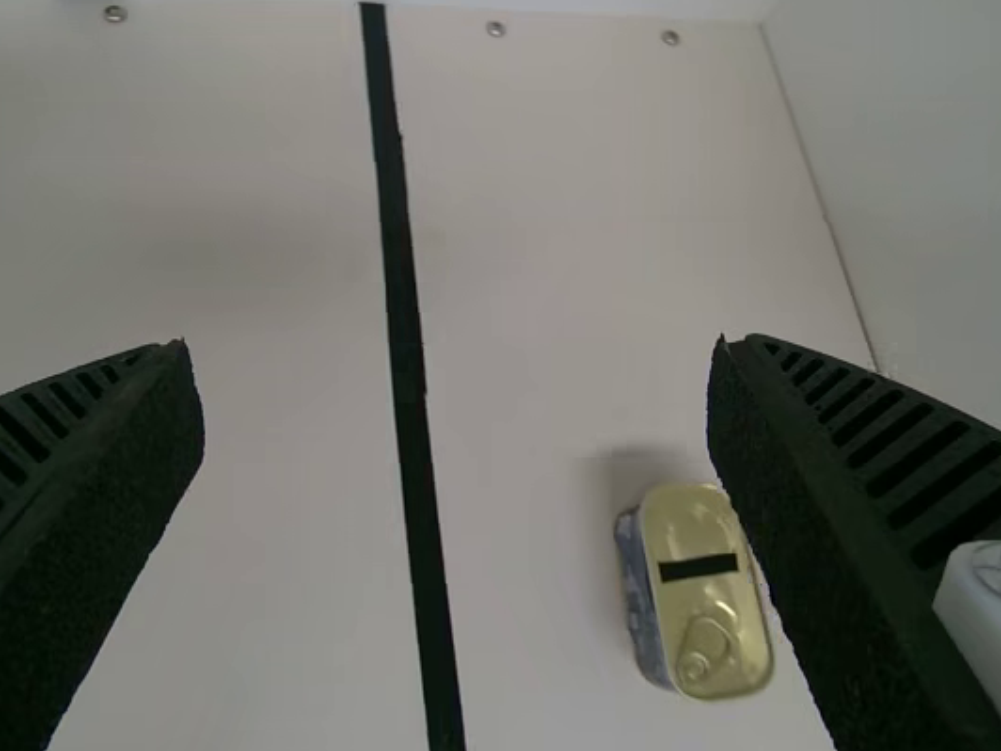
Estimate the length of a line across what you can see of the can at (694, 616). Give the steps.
True span ~ 9.9 cm
Opposite edges: (669, 486), (711, 698)
Span in the image = sqrt((711 - 669)**2 + (698 - 486)**2) = 216 px
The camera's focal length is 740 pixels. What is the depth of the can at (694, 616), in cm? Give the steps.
Depth = focal length * true span / span in the image = 740 * 9.9 / 216 = 33.9 cm
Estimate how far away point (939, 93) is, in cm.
43.8
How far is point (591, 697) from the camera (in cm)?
37.5
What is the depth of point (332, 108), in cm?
48.5
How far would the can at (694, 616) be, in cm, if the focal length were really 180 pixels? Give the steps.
Depth = focal length * true span / span in the image = 180 * 9.9 / 216 = 8.2 cm
